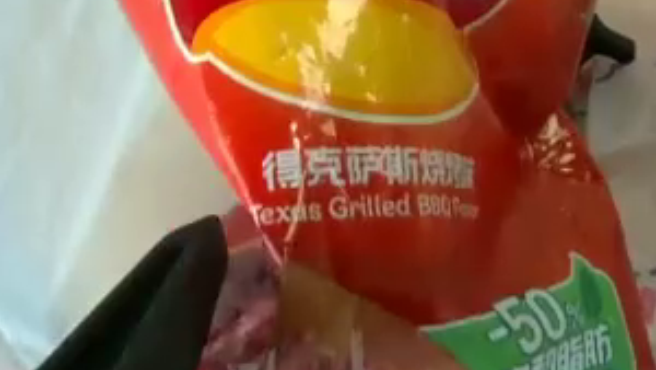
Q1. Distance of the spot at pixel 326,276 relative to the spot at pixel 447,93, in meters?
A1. Straight line: 0.036 m.

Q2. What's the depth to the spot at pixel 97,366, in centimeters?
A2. Somewhere near 8.9 cm.

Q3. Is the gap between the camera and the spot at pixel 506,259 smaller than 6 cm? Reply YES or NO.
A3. NO

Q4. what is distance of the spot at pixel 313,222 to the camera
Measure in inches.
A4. About 4.6 in.

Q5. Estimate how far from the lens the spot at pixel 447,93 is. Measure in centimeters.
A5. 11.9 cm, roughly.

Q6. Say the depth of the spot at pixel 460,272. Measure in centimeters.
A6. About 12.2 cm.

